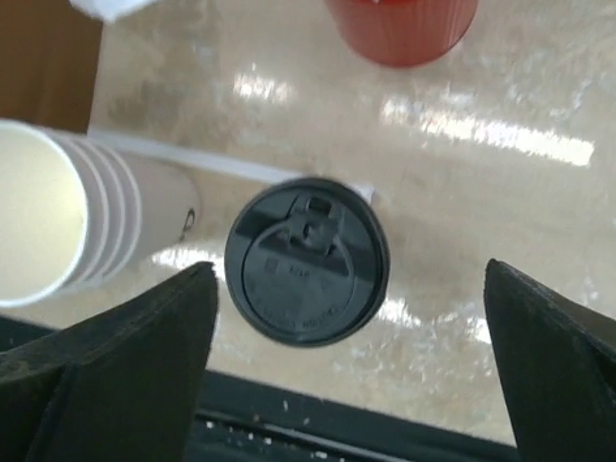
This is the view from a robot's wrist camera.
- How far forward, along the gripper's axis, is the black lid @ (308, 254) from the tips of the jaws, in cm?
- 7.1 cm
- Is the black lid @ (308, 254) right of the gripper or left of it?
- left
